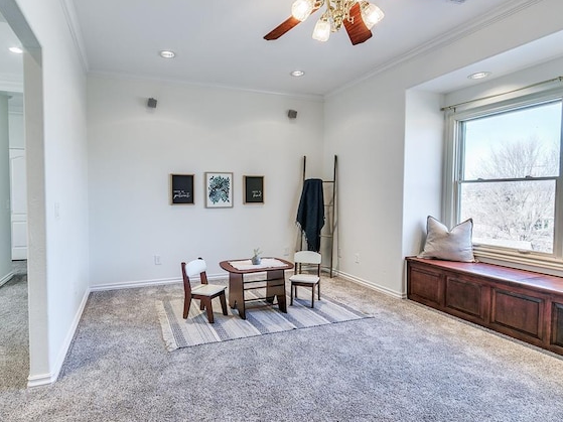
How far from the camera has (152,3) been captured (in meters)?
2.96

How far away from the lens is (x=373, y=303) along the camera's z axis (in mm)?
4175

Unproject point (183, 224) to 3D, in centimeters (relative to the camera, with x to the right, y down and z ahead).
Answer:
(-144, 19, 514)

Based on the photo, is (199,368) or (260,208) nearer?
(199,368)

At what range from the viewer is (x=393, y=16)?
10.4ft

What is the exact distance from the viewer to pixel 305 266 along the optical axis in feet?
20.0

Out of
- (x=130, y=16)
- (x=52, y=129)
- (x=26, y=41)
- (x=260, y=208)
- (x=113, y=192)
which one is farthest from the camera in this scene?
(x=260, y=208)

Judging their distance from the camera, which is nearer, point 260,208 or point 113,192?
point 113,192

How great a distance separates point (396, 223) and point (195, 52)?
3.19 metres

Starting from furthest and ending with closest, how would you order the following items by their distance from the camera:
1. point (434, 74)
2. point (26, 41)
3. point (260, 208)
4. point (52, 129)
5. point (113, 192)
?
point (260, 208), point (113, 192), point (434, 74), point (52, 129), point (26, 41)

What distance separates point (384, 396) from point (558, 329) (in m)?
1.71

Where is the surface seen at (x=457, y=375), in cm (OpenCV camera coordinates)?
(129, 119, 258)

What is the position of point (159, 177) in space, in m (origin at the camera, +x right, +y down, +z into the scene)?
(-1.75, -0.48, 4.98)

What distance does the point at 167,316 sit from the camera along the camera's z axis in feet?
12.1

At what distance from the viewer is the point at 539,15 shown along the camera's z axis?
2823mm

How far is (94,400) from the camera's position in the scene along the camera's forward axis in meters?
2.23

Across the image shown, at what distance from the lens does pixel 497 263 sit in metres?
3.92

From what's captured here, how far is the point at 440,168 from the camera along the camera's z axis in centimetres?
453

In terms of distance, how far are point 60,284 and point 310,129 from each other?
4.30 metres

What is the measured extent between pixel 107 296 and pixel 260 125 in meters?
3.28

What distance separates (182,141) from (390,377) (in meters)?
4.04

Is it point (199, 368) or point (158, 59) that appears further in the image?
point (158, 59)

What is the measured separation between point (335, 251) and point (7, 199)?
505 centimetres
